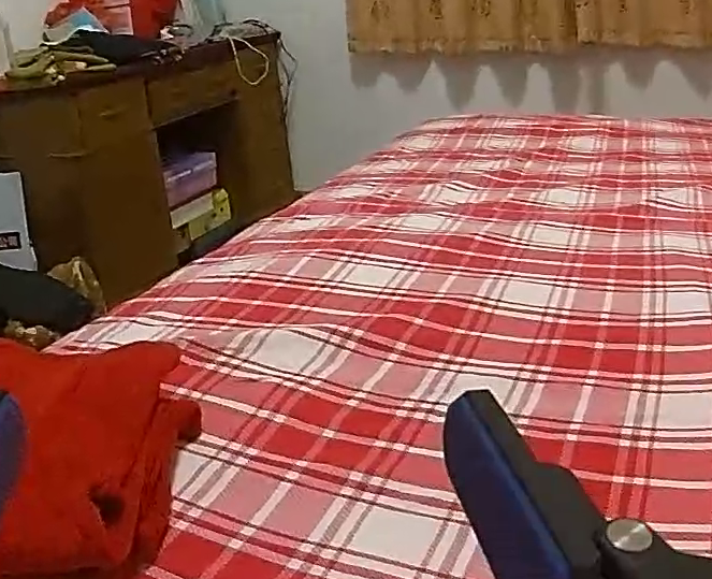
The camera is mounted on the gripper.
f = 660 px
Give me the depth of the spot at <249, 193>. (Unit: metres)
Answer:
2.368 m
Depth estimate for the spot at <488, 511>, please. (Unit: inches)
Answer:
4.4 in
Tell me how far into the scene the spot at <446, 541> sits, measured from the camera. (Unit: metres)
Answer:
0.356 m
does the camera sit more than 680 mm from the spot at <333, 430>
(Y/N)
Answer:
N
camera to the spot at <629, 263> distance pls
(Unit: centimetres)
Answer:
66.5 cm
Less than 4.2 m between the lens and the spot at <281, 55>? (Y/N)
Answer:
Y
